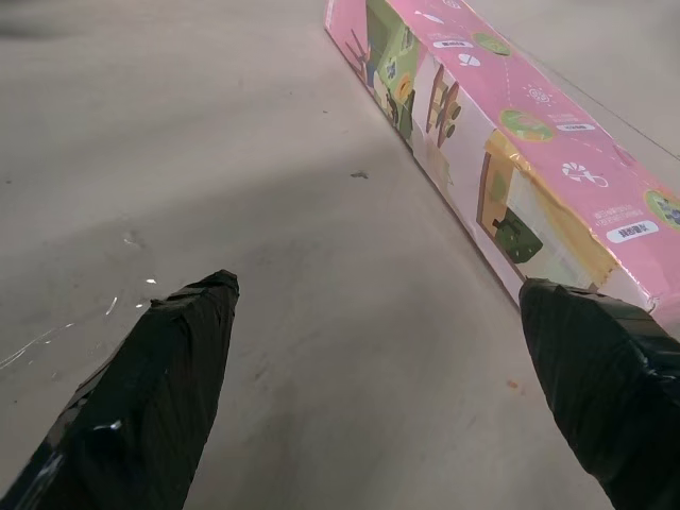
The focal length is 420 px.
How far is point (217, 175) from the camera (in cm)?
18.7
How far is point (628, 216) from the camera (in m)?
0.14
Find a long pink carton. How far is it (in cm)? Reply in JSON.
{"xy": [554, 201], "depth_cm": 14.2}
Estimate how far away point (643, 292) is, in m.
0.12
